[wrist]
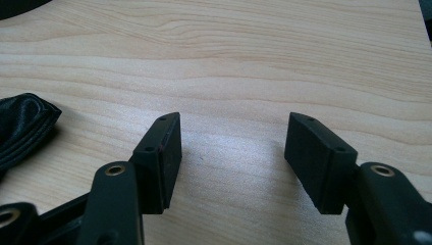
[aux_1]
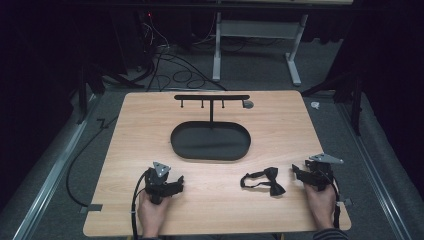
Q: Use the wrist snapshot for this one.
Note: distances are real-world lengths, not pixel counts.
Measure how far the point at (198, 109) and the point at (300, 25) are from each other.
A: Just about 3.9 in.
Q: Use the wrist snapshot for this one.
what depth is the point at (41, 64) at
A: The point at (41, 64) sits about 5.5 in away.
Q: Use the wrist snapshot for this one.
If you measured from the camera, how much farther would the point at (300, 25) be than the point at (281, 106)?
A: 1.3 in behind.
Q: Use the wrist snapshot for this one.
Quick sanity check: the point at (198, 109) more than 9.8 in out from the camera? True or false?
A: False
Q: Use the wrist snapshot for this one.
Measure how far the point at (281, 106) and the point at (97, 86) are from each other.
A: Roughly 4.3 in.
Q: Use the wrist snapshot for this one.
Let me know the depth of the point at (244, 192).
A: I'd say 4.0 in.
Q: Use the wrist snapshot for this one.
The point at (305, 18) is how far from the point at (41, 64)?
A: Roughly 7.2 in.
